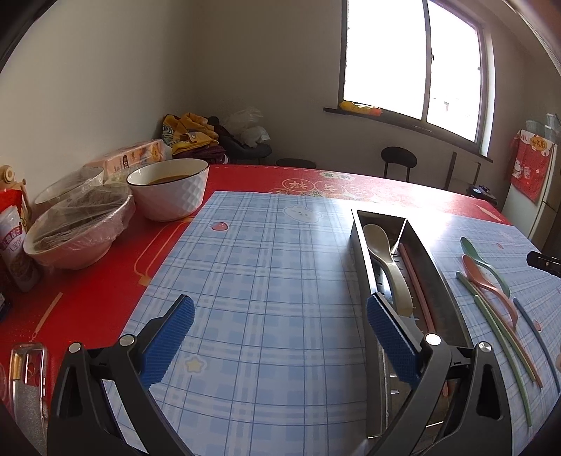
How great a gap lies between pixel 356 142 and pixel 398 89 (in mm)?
573

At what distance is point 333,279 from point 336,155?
1168 millimetres

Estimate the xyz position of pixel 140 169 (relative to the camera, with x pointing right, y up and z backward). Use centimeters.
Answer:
(-26.0, 11.9, -33.3)

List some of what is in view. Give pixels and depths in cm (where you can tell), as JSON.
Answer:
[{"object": "blue checked mat", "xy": [263, 263], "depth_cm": 25.0}, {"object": "red table", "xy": [105, 281], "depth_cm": 19.6}, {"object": "pink chopstick", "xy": [417, 291], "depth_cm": 20.9}, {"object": "single blue chopstick", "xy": [536, 332]}]

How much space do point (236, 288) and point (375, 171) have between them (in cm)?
133.2

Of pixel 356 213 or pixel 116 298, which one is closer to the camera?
pixel 116 298

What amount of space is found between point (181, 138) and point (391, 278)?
2.717ft

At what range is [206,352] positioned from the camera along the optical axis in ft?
0.493

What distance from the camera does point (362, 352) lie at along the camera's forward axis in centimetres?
15.5

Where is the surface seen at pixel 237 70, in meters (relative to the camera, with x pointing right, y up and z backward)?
(-0.238, 0.948, -0.978)

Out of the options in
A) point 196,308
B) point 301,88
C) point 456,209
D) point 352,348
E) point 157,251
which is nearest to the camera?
point 352,348

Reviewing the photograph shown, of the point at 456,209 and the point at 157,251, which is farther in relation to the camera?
the point at 456,209

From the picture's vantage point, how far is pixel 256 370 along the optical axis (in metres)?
0.142

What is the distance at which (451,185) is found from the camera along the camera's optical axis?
126.1cm

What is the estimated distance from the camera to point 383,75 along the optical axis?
1.041 m

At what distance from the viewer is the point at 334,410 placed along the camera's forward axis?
112 mm

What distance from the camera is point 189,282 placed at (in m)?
0.215

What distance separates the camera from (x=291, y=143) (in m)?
1.206
